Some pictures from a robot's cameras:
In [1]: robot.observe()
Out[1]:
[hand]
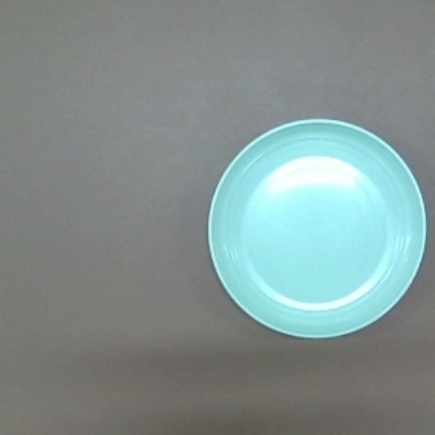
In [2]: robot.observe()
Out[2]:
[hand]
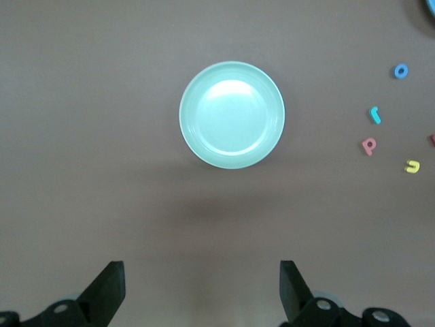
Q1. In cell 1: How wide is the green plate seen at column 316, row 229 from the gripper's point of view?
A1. about 20.0 cm

